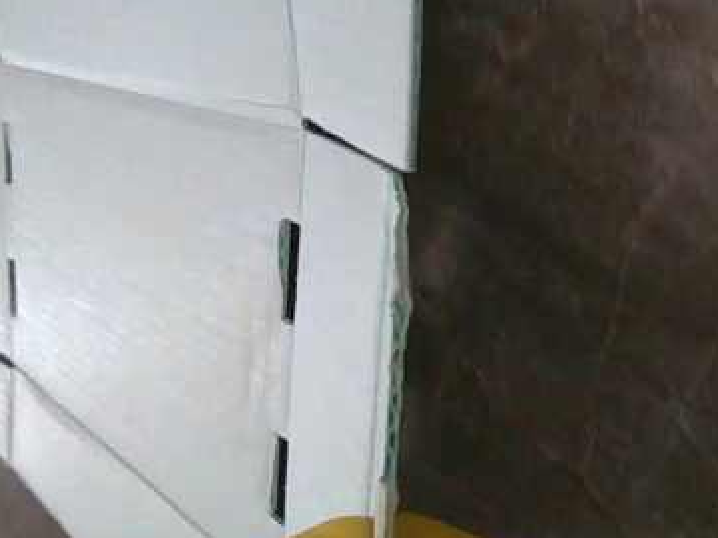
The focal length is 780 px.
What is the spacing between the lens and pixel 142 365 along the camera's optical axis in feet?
0.678

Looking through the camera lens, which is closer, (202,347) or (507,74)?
(507,74)

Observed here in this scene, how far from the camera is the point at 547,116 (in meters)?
0.140

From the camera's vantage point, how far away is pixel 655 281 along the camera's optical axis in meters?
0.132

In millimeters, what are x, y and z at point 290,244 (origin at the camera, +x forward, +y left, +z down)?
(158, 14, -5)

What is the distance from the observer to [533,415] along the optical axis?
0.491ft

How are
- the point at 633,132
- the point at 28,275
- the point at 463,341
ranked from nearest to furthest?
the point at 633,132, the point at 463,341, the point at 28,275

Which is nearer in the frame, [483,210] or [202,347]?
[483,210]

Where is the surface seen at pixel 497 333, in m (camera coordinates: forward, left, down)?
(0.152, -0.027, 0.013)

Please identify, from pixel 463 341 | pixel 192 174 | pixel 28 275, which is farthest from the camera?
pixel 28 275

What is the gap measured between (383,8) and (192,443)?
0.120 metres

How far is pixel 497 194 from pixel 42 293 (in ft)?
0.511

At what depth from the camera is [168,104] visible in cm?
18.2

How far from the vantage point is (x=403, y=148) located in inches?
4.85

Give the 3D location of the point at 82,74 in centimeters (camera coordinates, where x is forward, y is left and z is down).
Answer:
(20.8, 7.3, -5.1)

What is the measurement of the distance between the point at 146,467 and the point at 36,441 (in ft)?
0.227

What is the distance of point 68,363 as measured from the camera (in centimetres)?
23.6

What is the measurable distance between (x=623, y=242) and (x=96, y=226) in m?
0.141

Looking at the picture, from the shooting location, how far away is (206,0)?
0.165 meters

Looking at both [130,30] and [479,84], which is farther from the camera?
[130,30]

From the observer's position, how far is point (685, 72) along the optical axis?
12.4 centimetres

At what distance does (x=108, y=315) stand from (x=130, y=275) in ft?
0.058
